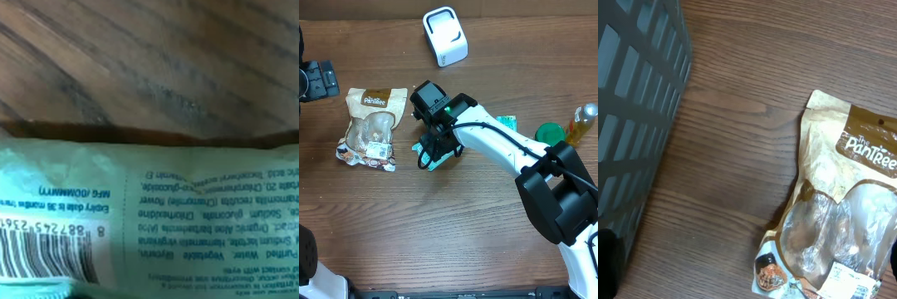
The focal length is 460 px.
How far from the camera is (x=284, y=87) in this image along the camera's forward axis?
10.2 cm

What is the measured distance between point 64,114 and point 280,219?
0.06 m

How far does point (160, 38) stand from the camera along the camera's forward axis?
0.11 metres

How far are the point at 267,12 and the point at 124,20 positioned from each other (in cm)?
3.2

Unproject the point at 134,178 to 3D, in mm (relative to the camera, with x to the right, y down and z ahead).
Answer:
(-2, 5, 87)

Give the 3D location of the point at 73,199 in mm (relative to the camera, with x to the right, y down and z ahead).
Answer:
(-13, 9, 87)

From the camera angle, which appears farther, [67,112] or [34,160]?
[67,112]

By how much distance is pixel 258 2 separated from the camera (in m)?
0.10

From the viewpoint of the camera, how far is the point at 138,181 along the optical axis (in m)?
0.09

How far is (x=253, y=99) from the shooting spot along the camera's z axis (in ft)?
0.34

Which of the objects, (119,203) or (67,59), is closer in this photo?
(119,203)

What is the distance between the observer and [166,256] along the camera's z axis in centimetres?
8.3

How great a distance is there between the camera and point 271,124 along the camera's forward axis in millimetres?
104

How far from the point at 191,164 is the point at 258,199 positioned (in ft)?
0.05

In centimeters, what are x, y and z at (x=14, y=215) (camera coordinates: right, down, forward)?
(-2.4, 1.2, 9.0)

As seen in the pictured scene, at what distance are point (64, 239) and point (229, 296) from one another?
0.105ft

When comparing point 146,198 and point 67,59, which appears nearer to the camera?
point 146,198

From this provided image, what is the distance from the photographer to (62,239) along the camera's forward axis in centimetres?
8.8

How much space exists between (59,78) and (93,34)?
1.3 cm

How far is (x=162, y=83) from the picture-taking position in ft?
0.35

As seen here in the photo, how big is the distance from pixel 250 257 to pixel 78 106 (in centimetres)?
5.6
